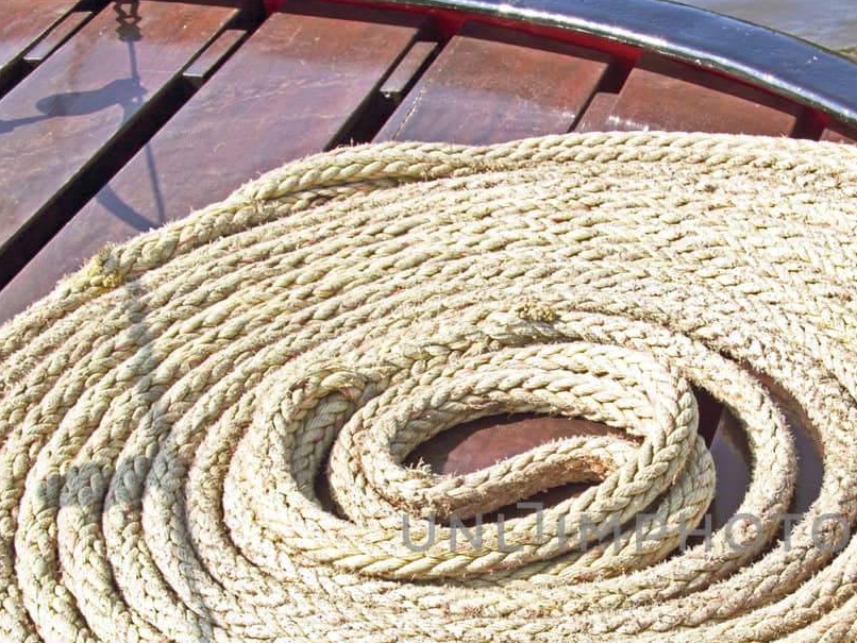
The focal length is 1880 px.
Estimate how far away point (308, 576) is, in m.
0.768
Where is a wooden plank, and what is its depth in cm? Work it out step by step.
Pixel: (498, 88)
Opposite edges: (379, 131), (608, 63)
Size in the image = √((608 − 379)² + (131 − 63)²) = 239 px
Real size ≈ 12.8 cm
Depth = focal length × real size ÷ size in the image = 1880 × 12.8 ÷ 239 = 100.7 cm
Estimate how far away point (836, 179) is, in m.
0.899
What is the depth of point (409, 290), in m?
0.877
